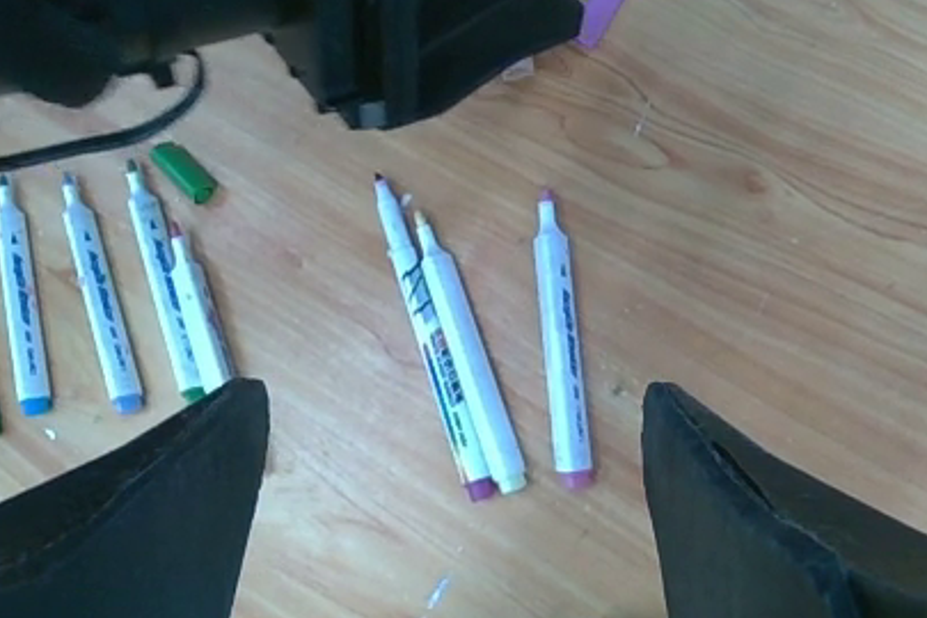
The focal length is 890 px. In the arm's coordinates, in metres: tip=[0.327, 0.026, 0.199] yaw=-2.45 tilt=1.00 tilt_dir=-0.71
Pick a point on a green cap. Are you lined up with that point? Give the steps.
Green cap: pixel (184, 175)
Going straight down, the gripper lands at: (603, 396)
Gap right in the image ≈ -0.175 m
Gap up in the image ≈ 0.092 m
Image right, in the arm's axes = (cos(yaw), sin(yaw)) = (cos(-2.45), sin(-2.45)) = (-0.770, -0.638)
Image up, in the arm's axes = (-sin(yaw), cos(yaw)) = (0.638, -0.770)
Move = gap right × image right + gap up × image up = -0.175 × (-0.770, -0.638) + 0.092 × (0.638, -0.770) = (0.193, 0.041) m
New position = tip + move = (0.327, 0.026) + (0.193, 0.041) = (0.520, 0.067) m
Distance to move = √(0.193² + 0.041²) = 0.197 m
Lined up (within 0.02 m)? 0.197 ≥ 0.02, so no
